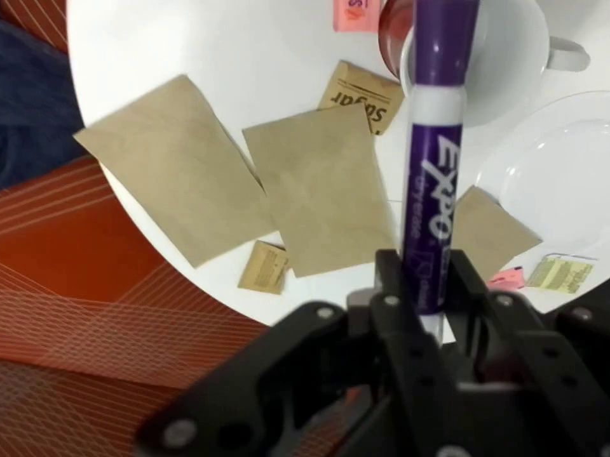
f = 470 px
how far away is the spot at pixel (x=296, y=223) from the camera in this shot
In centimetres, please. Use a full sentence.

Along the camera's viewing axis, the spot at pixel (x=296, y=223) is 45.5 cm out.

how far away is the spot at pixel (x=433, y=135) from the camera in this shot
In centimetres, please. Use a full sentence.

Along the camera's viewing axis, the spot at pixel (x=433, y=135) is 13.3 cm out.

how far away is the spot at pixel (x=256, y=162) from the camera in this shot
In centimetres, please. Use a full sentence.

Along the camera's viewing axis, the spot at pixel (x=256, y=162) is 41.6 cm out.

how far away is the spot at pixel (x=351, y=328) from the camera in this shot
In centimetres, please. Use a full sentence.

Along the camera's viewing axis, the spot at pixel (x=351, y=328) is 12.3 cm out.

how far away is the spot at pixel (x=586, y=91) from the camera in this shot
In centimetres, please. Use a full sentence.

Along the camera's viewing axis, the spot at pixel (x=586, y=91) is 38.7 cm out.

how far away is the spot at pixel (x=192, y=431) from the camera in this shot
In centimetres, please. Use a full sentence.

Along the camera's viewing axis, the spot at pixel (x=192, y=431) is 8.4 cm out.

